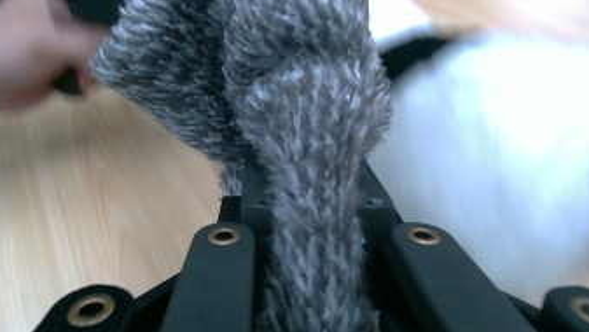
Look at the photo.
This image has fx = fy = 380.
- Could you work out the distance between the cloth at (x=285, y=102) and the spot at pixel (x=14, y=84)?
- About 22.5 centimetres apart.
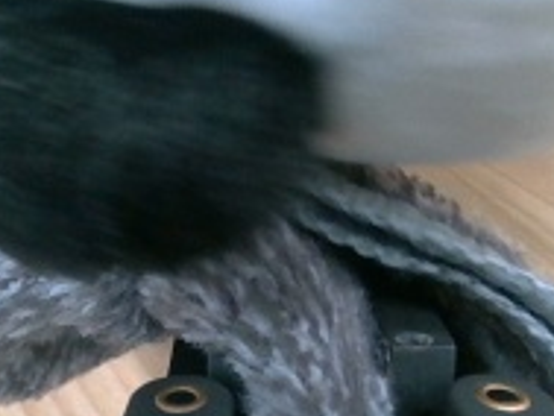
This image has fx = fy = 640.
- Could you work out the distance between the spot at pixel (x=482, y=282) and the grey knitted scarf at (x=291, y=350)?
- About 2.9 centimetres apart.
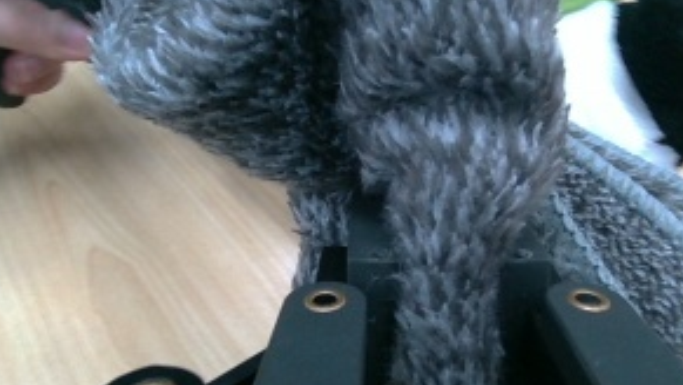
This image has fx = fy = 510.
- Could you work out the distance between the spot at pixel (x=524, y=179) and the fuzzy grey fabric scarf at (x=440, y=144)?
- About 1.4 centimetres apart.
